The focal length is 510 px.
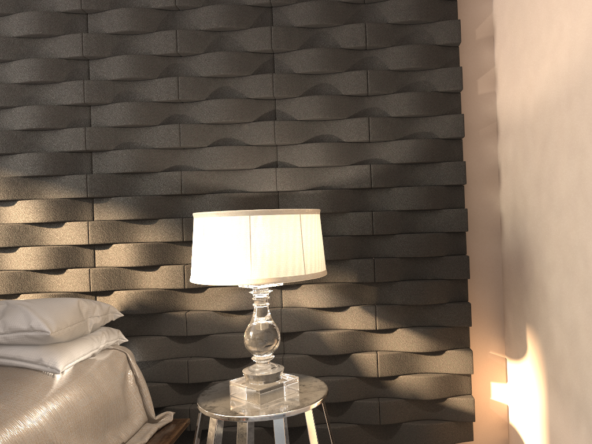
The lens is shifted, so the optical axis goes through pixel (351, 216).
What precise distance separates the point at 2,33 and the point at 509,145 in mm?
2200

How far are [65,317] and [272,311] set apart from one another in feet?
2.50

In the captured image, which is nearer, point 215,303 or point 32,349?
point 32,349

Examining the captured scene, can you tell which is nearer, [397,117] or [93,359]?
[93,359]

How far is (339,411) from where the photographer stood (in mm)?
2167

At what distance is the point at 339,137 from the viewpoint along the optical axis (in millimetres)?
2168

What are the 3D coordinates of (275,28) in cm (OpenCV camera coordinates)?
(-32, -79, 215)

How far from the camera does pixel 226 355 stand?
2136 mm

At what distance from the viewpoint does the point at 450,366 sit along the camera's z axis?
2147 mm

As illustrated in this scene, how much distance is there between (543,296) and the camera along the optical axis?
1.72 m

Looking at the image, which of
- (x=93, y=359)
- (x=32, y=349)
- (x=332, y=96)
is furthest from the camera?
(x=332, y=96)

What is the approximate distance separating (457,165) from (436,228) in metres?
0.28

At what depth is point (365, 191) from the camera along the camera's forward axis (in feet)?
7.15

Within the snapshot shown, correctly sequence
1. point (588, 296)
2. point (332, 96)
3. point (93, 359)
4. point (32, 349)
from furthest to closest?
point (332, 96) > point (93, 359) > point (32, 349) > point (588, 296)

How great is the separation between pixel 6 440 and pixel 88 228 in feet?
3.32

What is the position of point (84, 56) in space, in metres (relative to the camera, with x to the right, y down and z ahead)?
(-1.14, -0.68, 2.16)

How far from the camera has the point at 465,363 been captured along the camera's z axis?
2.13m

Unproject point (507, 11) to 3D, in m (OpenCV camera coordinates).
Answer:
(0.62, -0.81, 2.00)

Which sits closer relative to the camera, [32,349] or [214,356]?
[32,349]

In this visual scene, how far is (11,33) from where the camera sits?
2.18 meters

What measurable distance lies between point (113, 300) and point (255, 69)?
1.16m

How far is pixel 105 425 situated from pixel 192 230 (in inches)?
31.1

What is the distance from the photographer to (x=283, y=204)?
7.16 feet
